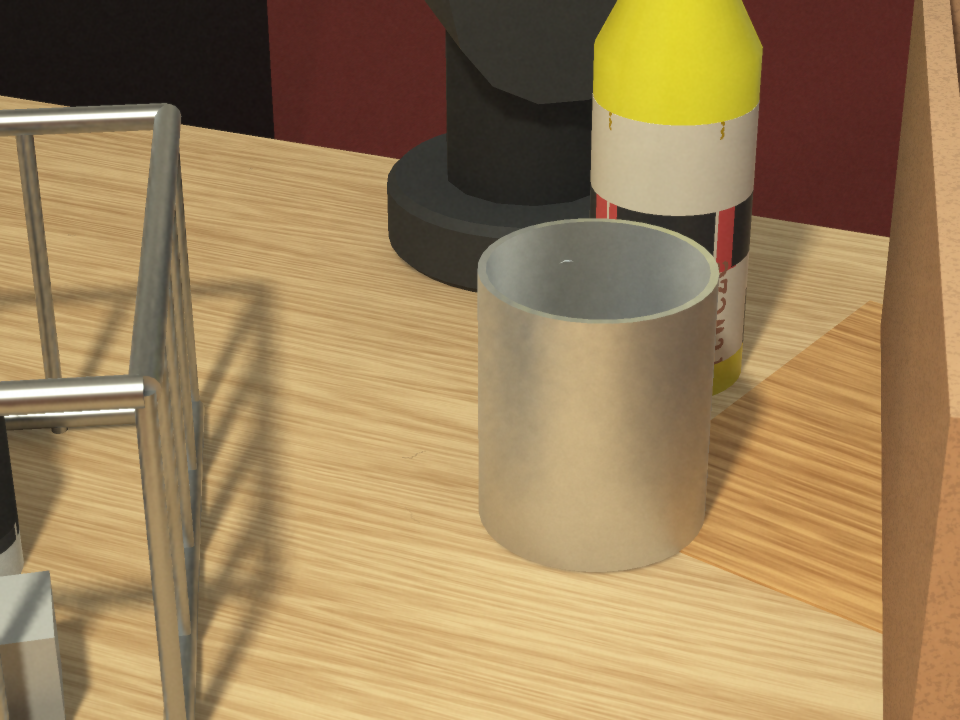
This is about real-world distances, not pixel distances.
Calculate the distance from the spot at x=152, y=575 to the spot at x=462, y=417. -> Best guess: 24.6 centimetres.
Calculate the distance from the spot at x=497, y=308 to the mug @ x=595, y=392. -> Best guess: 4.5 centimetres.
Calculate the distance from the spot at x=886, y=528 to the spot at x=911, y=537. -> Best guess: 13.5 centimetres.
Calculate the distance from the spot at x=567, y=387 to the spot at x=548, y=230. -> Best guess: 8.1 centimetres.
